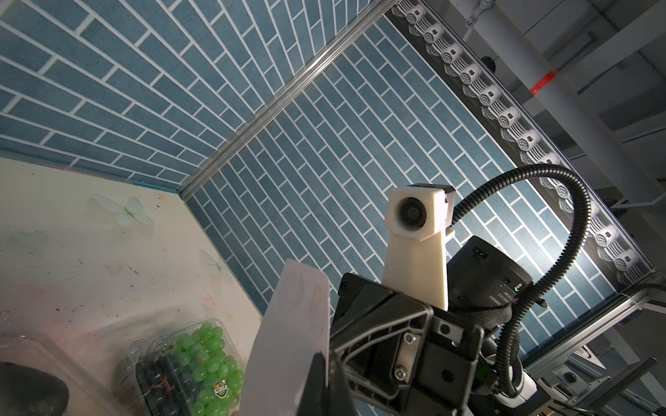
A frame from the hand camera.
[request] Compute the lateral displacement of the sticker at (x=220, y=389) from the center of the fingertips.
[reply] Estimate: 5.7 in to the left.
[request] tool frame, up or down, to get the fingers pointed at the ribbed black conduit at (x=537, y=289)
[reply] Move down.
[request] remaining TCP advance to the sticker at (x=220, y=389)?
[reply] 5.0 in from the fingertips.
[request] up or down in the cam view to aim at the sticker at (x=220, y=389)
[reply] Camera frame says down.
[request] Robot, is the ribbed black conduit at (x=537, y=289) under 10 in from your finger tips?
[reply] Yes.
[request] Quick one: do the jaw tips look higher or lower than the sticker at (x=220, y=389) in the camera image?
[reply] The jaw tips are higher in the camera image.
